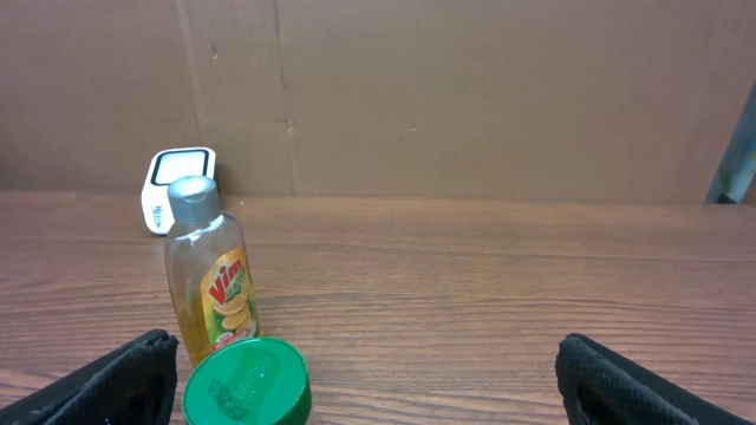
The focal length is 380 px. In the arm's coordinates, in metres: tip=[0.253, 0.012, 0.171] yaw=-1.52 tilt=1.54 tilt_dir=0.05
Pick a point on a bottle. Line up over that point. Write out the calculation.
Bottle: pixel (206, 253)
Spot straight below the gripper: below the picture
Gap right in the picture: about -0.116 m
Gap up in the picture: about 0.151 m
Picture right, in the arm's axes = (cos(yaw), sin(yaw)) = (cos(-1.52), sin(-1.52)) = (0.051, -0.999)
Picture up, in the arm's axes = (-sin(yaw), cos(yaw)) = (0.999, 0.051)
Move = gap right * picture right + gap up * picture up = -0.116 * (0.051, -0.999) + 0.151 * (0.999, 0.051) = (0.145, 0.124) m
Goal = tip + move = (0.253, 0.012) + (0.145, 0.124) = (0.398, 0.136) m
Length of the move = sqrt(0.145^2 + 0.124^2) = 0.191 m
Already lined up (within 0.02 m)? 0.191 >= 0.02, so no
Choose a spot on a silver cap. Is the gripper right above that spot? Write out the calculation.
Silver cap: pixel (193, 190)
Spot straight below the gripper: below the picture
Gap right in the picture: about -0.120 m
Gap up in the picture: about 0.160 m
Picture right, in the arm's axes = (cos(yaw), sin(yaw)) = (cos(-1.52), sin(-1.52)) = (0.051, -0.999)
Picture up, in the arm's axes = (-sin(yaw), cos(yaw)) = (0.999, 0.051)
Move = gap right * picture right + gap up * picture up = -0.120 * (0.051, -0.999) + 0.160 * (0.999, 0.051) = (0.154, 0.128) m
Goal = tip + move = (0.253, 0.012) + (0.154, 0.128) = (0.407, 0.140) m
Length of the move = sqrt(0.154^2 + 0.128^2) = 0.200 m
Lined up (within 0.02 m)? 0.200 >= 0.02, so no
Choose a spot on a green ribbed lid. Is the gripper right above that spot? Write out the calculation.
Green ribbed lid: pixel (248, 385)
Spot straight below the gripper: below the picture
Gap right in the picture: about -0.069 m
Gap up in the picture: about 0.073 m
Picture right, in the arm's axes = (cos(yaw), sin(yaw)) = (cos(-1.52), sin(-1.52)) = (0.051, -0.999)
Picture up, in the arm's axes = (-sin(yaw), cos(yaw)) = (0.999, 0.051)
Move = gap right * picture right + gap up * picture up = -0.069 * (0.051, -0.999) + 0.073 * (0.999, 0.051) = (0.069, 0.073) m
Goal = tip + move = (0.253, 0.012) + (0.069, 0.073) = (0.322, 0.085) m
Length of the move = sqrt(0.069^2 + 0.073^2) = 0.100 m
Lined up (within 0.02 m)? 0.100 >= 0.02, so no
